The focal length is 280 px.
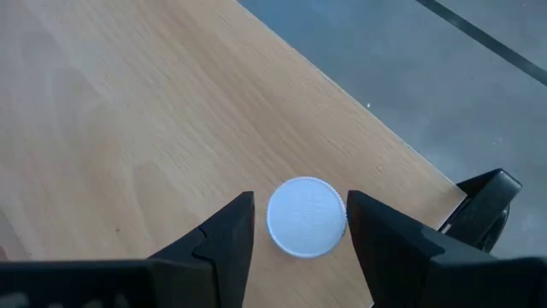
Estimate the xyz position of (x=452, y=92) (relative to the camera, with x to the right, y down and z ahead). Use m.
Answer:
(0.807, -0.285, 1.278)

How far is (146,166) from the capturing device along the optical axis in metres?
0.161

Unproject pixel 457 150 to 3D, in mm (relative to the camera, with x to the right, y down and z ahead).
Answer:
(774, -17, 1190)

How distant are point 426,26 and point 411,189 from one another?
156.7cm

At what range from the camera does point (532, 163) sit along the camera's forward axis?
45.81 inches

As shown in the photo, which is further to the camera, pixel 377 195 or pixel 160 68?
pixel 160 68

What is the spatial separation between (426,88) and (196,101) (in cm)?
136.7

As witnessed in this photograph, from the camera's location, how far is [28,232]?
15.0 cm

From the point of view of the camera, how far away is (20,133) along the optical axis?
17.0 cm

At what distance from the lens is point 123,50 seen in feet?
0.614

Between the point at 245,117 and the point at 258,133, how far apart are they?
0.51 inches

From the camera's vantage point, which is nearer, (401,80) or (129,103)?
(129,103)

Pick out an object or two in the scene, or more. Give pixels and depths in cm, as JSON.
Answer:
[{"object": "white-capped pink bottle", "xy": [305, 216], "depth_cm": 9.2}]

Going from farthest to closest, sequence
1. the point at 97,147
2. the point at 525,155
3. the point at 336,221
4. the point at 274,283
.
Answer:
the point at 525,155 > the point at 97,147 > the point at 274,283 > the point at 336,221

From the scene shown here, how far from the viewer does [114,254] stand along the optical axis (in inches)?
5.77

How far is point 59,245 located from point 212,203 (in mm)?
85

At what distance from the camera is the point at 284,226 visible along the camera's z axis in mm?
91

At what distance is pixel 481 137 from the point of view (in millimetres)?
1207
